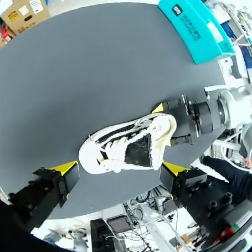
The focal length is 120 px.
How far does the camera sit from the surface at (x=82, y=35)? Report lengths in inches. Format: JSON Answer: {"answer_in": 10.0}
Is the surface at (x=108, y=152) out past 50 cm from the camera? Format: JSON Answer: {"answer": false}
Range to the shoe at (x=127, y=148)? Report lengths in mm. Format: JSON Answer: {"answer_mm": 213}
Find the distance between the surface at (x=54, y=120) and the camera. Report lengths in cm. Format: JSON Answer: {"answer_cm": 25.9}
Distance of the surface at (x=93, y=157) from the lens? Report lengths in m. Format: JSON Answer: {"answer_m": 0.240}
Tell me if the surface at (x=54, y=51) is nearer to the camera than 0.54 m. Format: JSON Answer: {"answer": true}
